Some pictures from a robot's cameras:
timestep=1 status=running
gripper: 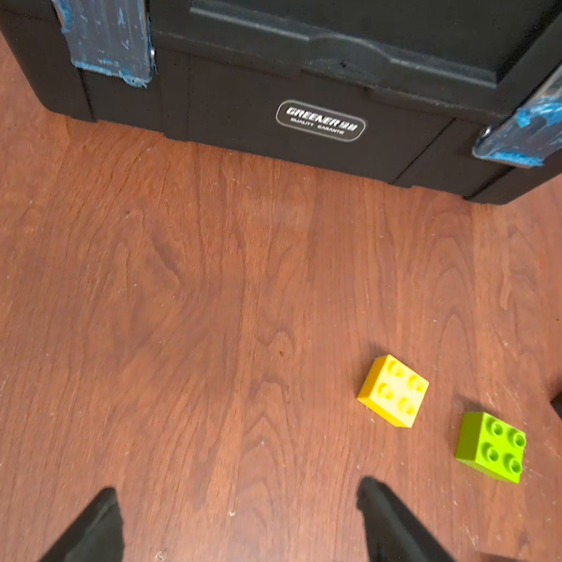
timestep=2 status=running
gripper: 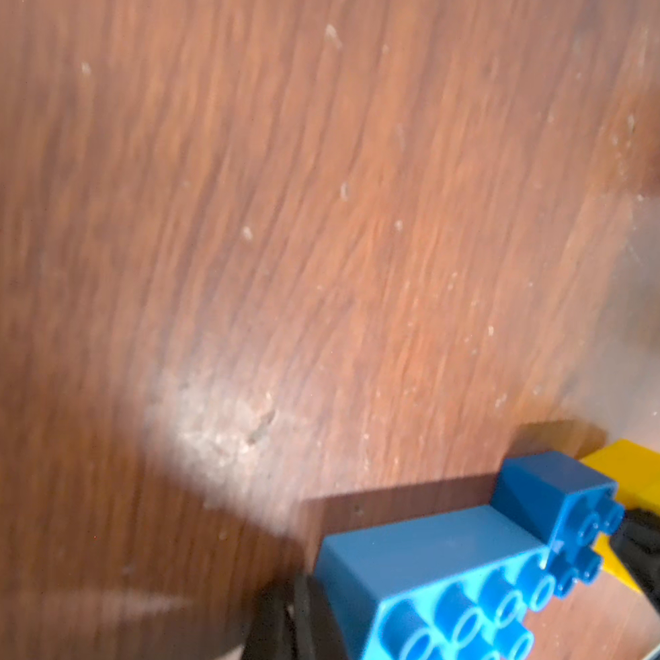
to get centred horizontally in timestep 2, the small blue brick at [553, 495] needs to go left.
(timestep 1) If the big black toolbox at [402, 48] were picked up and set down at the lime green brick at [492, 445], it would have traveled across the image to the right.
